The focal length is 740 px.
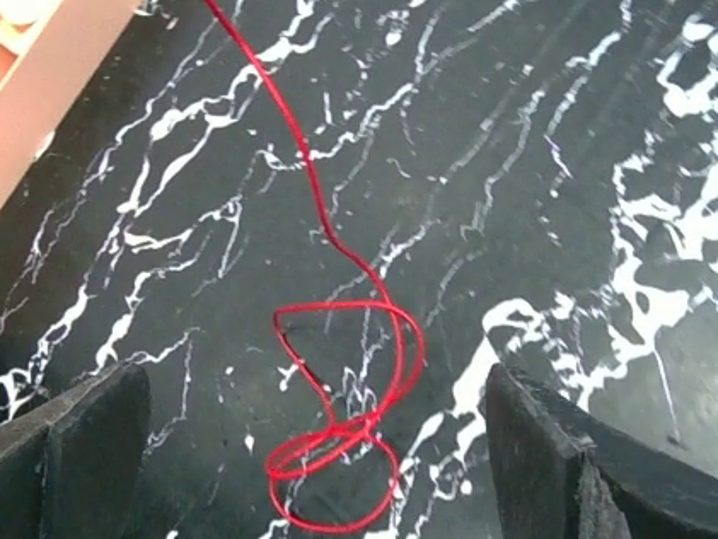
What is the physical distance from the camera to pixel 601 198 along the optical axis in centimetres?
28.9

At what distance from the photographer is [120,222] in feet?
1.28

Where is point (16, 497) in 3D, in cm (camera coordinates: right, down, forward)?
(-4.2, 2.8, 8.9)

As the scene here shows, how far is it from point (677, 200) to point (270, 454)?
0.19m

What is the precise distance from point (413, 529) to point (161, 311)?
16.3 cm

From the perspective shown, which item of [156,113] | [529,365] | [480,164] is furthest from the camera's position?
[156,113]

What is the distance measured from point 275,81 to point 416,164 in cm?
9.5

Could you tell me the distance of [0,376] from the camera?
0.39 m

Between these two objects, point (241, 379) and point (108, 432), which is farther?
point (241, 379)

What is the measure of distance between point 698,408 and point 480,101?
6.04 inches

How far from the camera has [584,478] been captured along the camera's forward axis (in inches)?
3.47

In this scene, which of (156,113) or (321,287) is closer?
(321,287)

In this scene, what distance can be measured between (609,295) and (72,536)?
22.0cm

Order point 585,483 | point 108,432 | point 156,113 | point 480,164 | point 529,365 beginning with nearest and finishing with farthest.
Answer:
point 585,483 < point 108,432 < point 529,365 < point 480,164 < point 156,113

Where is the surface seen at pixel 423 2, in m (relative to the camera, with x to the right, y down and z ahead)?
(0.030, -0.125, 0.351)

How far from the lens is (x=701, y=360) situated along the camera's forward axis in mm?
258

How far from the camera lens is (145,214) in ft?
1.26

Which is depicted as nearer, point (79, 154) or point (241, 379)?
point (241, 379)

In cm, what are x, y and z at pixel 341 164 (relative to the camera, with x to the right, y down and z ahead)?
(-0.8, -4.8, 34.3)

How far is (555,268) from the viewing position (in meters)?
0.29

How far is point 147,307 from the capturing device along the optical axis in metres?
0.36

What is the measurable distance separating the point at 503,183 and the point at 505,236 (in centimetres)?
2.3

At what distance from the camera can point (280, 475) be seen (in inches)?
12.20
